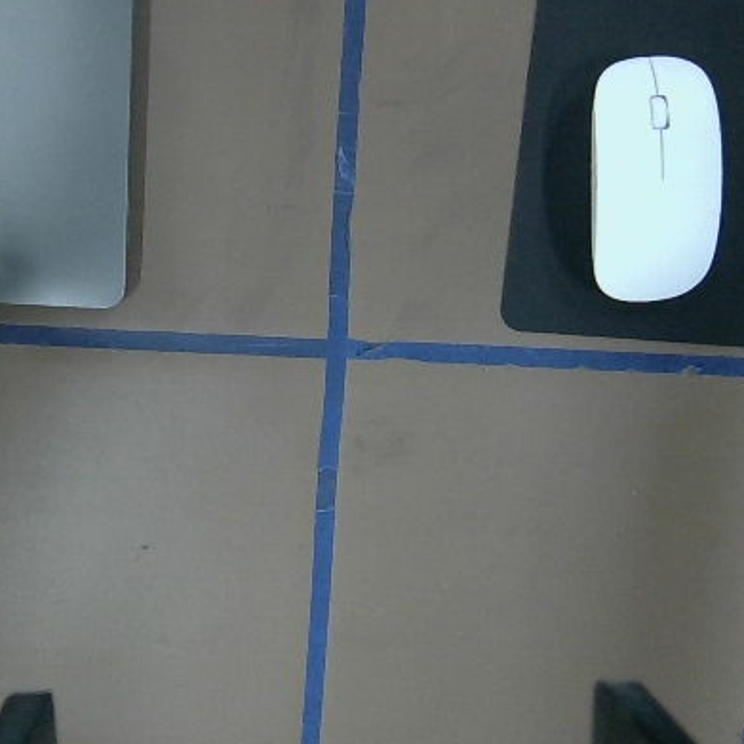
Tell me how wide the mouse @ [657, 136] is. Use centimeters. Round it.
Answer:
~6 centimeters
